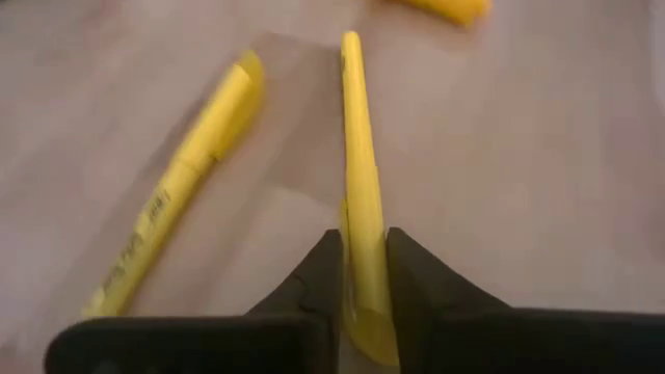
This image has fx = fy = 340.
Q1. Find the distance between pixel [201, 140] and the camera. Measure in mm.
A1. Maybe 107 mm.

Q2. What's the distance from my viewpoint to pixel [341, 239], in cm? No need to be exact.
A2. 10 cm or so.

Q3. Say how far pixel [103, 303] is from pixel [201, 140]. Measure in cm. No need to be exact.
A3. Around 5 cm.

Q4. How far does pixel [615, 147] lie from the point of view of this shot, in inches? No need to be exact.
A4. 4 in, roughly.

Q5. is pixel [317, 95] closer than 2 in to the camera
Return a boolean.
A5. false

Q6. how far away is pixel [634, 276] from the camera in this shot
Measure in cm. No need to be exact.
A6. I'd estimate 9 cm.

